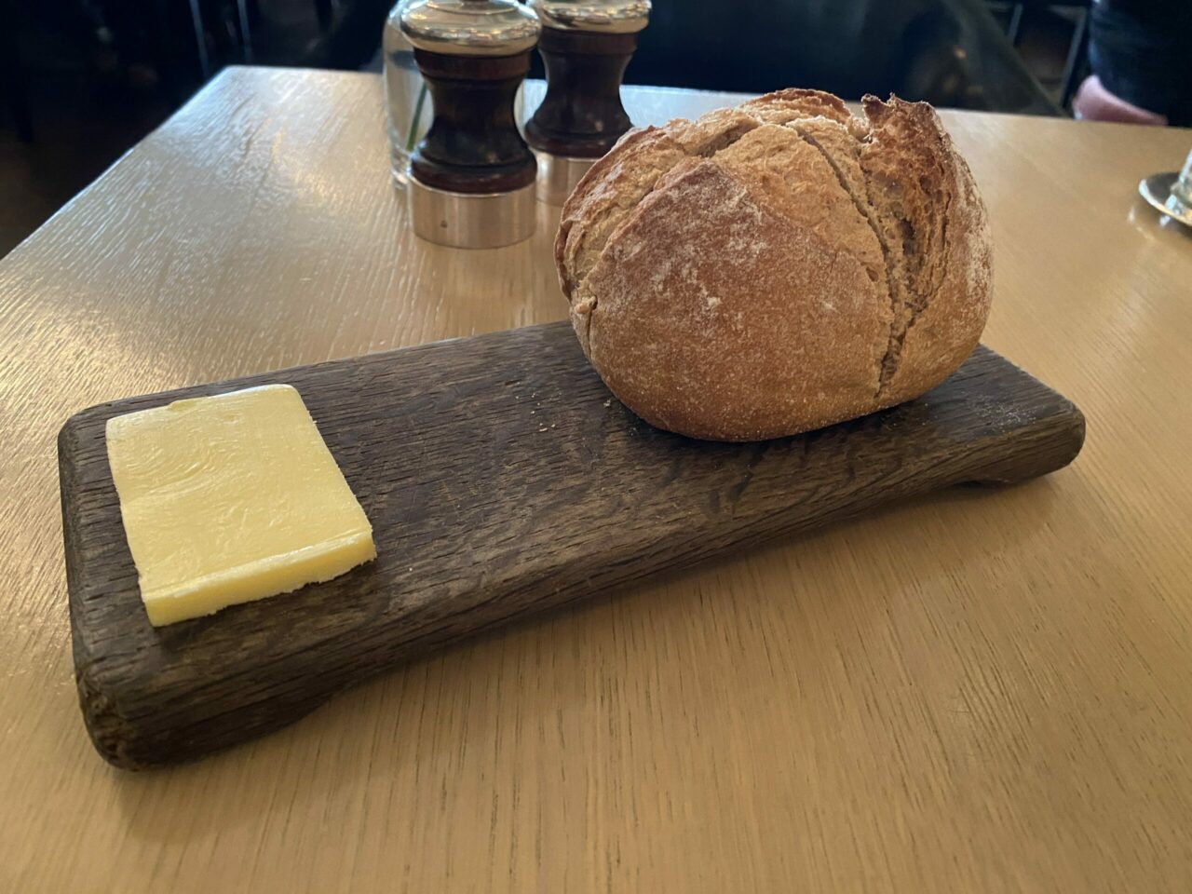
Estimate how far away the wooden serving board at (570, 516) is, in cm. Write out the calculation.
Edges: (70, 618), (1083, 413)
Actual size ≈ 25.7 cm
Size in the image = √((1083 - 70)² + (618 - 413)²) = 1034 px
Focal length ≈ 850 px
Depth = focal length × actual size / size in the image = 850 × 25.7 / 1034 = 21.1 cm
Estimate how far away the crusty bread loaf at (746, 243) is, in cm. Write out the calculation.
Edges: (554, 259), (991, 259)
Actual size ≈ 11.5 cm
Size in the image = 991 - 554 = 437 px
Depth = focal length × actual size / size in the image = 850 × 11.5 / 437 = 22.4 cm
